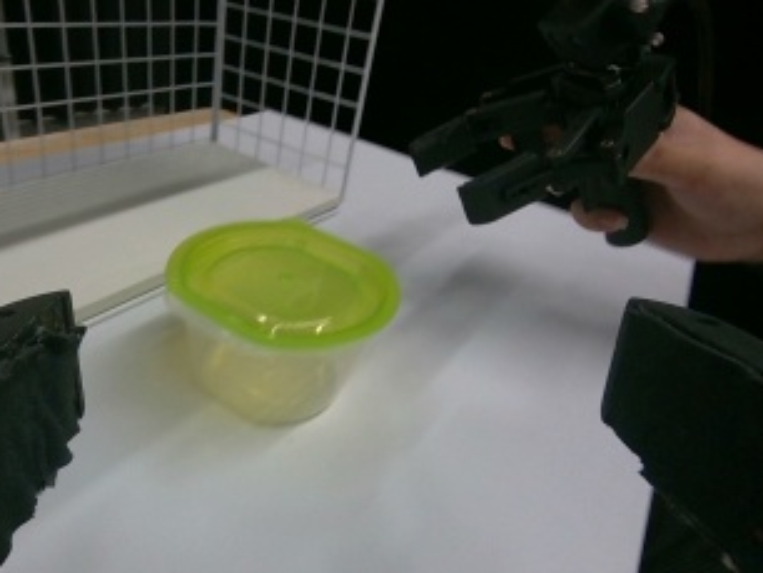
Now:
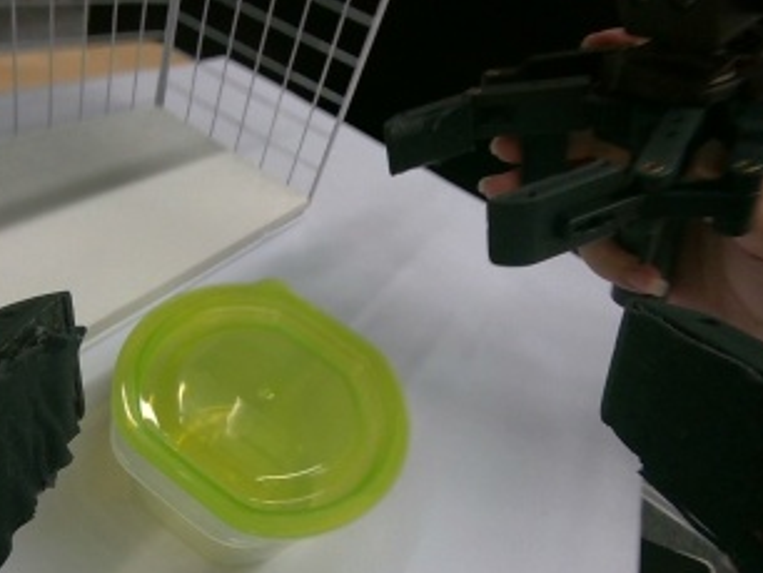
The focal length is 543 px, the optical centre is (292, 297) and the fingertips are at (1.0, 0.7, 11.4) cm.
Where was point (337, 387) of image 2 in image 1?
[343, 281]
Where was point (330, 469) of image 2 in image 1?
[333, 317]
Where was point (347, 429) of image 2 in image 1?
[348, 300]
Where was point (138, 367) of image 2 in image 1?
[182, 271]
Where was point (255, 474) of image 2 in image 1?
[274, 323]
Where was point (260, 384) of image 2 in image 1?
[282, 283]
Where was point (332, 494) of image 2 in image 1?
[335, 328]
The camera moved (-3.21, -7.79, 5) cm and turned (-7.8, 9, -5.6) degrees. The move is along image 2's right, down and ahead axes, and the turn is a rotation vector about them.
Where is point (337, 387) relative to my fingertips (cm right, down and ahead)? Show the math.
In image 1: (343, 281)
Lens distortion: small
Corrected for the turn = (343, 281) rotated by (7.8, -9, 5.6) degrees = (263, 207)
Parallax in y = 207 − 387 = -180 px
Pixels from centre = 207 − 297 = -90 px
Depth = (focal length × move down − pixels from centre × move ahead) ÷ parallax = (543 × (-7.79) − (-90) × 5) ÷ (-180) = (-4229.97 − (-450)) ÷ (-180) = -3779.97 ÷ (-180) = 21.0 cm
Right of the camera = (x − centre x) × depth ÷ focal length = (337 − 292) × 21.0 ÷ 543 = 1.7 cm
Down from the camera = (y − centre y) × depth ÷ focal length = (387 − 297) × 21.0 ÷ 543 = 3.5 cm
Offset = (right, down, depth) − fingertips = (1.7, 3.5, 21.0) − (1.0, 0.7, 11.4) = (0.7, 2.8, 9.6) cm
Between the fingers? no
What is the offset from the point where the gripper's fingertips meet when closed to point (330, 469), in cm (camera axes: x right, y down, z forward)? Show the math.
In image 1: (333, 317)
Lens distortion: small
Corrected for the turn = (333, 317) rotated by (7.8, -9, 5.6) degrees = (249, 243)
Parallax in y = 243 − 469 = -226 px
Pixels from centre = 243 − 297 = -54 px
Depth = (focal length × move down − pixels from centre × move ahead) ÷ parallax = (543 × (-7.79) − (-54) × 5) ÷ (-226) = (-4229.97 − (-270)) ÷ (-226) = -3959.97 ÷ (-226) = 17.5 cm
Right of the camera = (x − centre x) × depth ÷ focal length = (330 − 292) × 17.5 ÷ 543 = 1.2 cm
Down from the camera = (y − centre y) × depth ÷ focal length = (469 − 297) × 17.5 ÷ 543 = 5.5 cm
Offset = (right, down, depth) − fingertips = (1.2, 5.5, 17.5) − (1.0, 0.7, 11.4) = (0.2, 4.8, 6.1) cm
Between the fingers? no
